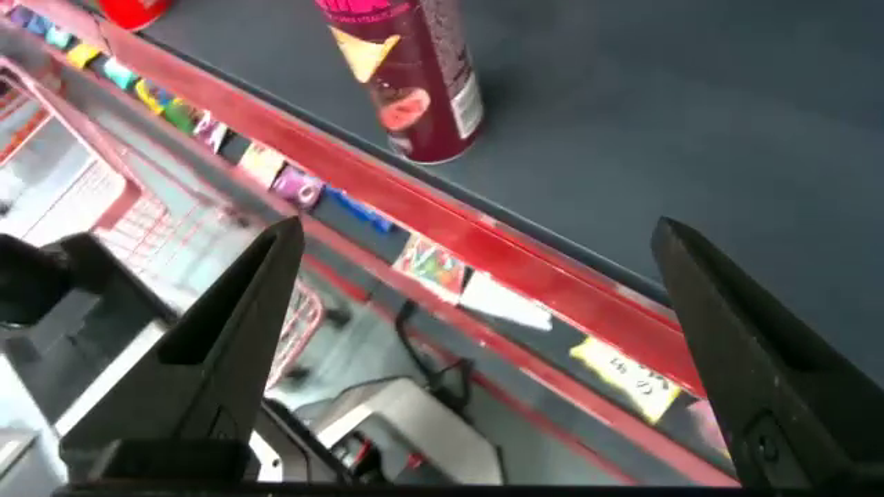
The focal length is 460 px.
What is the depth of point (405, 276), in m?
0.73
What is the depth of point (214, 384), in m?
0.08
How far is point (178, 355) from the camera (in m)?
0.08
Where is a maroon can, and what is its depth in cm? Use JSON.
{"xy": [397, 35], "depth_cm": 21.3}
